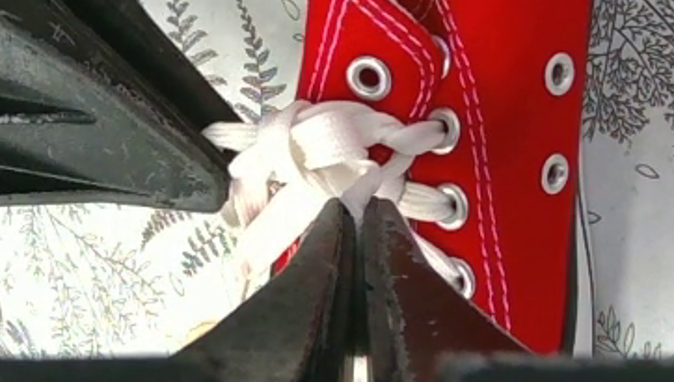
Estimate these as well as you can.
Looking through the camera, the surface at [38, 287] is about 34.1 centimetres away.
Seen from the camera, the surface at [652, 204] lies at a depth of 19.1 centimetres.
By my estimate, the surface at [192, 118] is 19.3 centimetres from the camera.
The distance from the surface at [248, 362] to the surface at [10, 239] is 29.8 centimetres.
